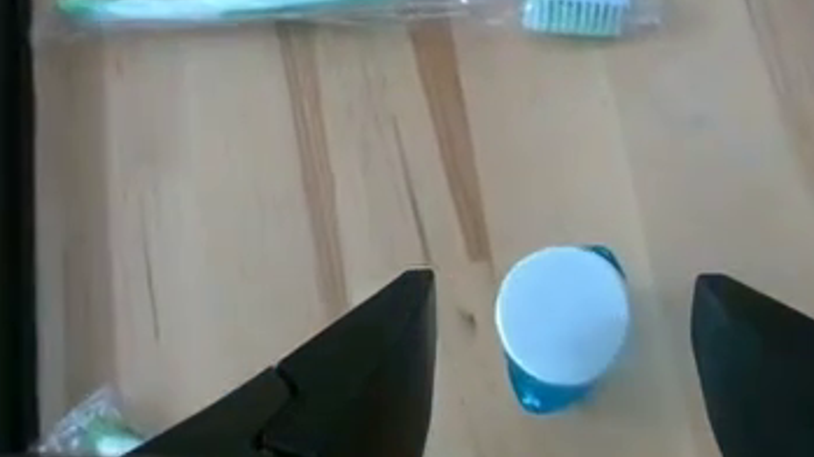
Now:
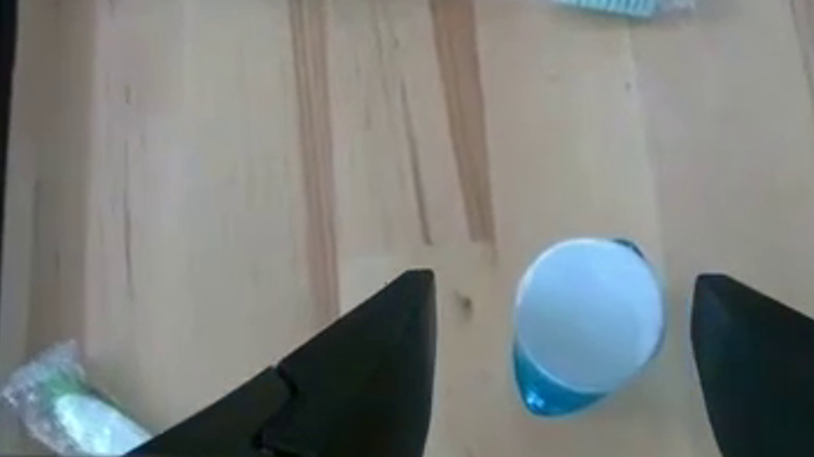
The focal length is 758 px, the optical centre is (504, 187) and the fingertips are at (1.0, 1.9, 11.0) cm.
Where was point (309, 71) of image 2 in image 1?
[305, 114]
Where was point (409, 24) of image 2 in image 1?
[395, 63]
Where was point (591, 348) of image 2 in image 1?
[571, 345]
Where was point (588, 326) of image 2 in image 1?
[564, 324]
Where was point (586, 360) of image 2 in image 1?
[567, 356]
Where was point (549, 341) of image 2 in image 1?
[531, 343]
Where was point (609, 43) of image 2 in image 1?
[583, 63]
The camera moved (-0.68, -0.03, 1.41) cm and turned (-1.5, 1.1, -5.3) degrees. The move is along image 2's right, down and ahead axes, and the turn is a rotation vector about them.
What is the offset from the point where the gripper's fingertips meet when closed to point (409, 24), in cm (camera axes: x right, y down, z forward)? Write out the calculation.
Same point in image 1: (395, 63)
Lens distortion: small
Without the rotation = (395, 63) rotated by (1.5, -1.1, 5.3) degrees = (393, 32)
Disparity in x = 393 - 409 = -16 px
Pixels from centre = 393 - 504 = -111 px
Depth = (focal length × move right - pixels from centre × move ahead) / disparity = (758 × (-0.68) - (-111) × 1.41) / (-16) = (-515.44 - (-156.51)) / (-16) = -358.93 / (-16) = 22.4 cm
Right of the camera = (x - centre x) × depth / focal length = (409 - 504) × 22.4 / 758 = -2.8 cm
Down from the camera = (y - centre y) × depth / focal length = (24 - 187) × 22.4 / 758 = -4.8 cm
Offset = (right, down, depth) - fingertips = (-2.8, -4.8, 22.4) - (1.0, 1.9, 11.0) = (-3.8, -6.7, 11.4) cm
Would closing now pinch that exact spot? no
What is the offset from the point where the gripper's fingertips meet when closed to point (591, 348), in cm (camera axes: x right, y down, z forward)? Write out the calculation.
Same point in image 1: (571, 345)
Lens distortion: small
Without the rotation = (571, 345) rotated by (1.5, -1.1, 5.3) degrees = (542, 329)
Disparity in x = 542 - 591 = -49 px
Pixels from centre = 542 - 504 = 38 px
Depth = (focal length × move right - pixels from centre × move ahead) / disparity = (758 × (-0.68) - 38 × 1.41) / (-49) = (-515.44 - 53.58) / (-49) = -569.02 / (-49) = 11.6 cm
Right of the camera = (x - centre x) × depth / focal length = (591 - 504) × 11.6 / 758 = 1.3 cm
Down from the camera = (y - centre y) × depth / focal length = (348 - 187) × 11.6 / 758 = 2.5 cm
Offset = (right, down, depth) - fingertips = (1.3, 2.5, 11.6) - (1.0, 1.9, 11.0) = (0.3, 0.6, 0.6) cm
Would closing now pinch that exact spot? yes
